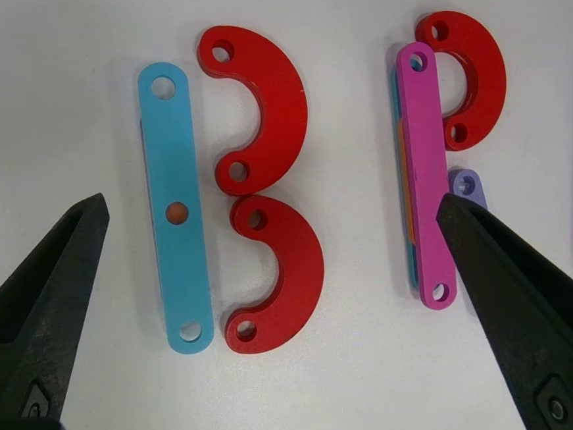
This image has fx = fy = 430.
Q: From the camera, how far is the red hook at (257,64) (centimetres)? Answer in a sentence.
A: From the viewpoint of this photo, the red hook at (257,64) is 18.3 centimetres away.
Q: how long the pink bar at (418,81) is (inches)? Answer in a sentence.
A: Taking its longest dimension, the pink bar at (418,81) measures about 5.1 inches.
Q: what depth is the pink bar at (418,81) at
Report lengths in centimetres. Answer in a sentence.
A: The pink bar at (418,81) is at a depth of 20.0 centimetres.
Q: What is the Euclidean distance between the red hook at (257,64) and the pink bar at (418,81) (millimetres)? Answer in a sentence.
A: Taking depth into account, the red hook at (257,64) and the pink bar at (418,81) are 79 millimetres apart.
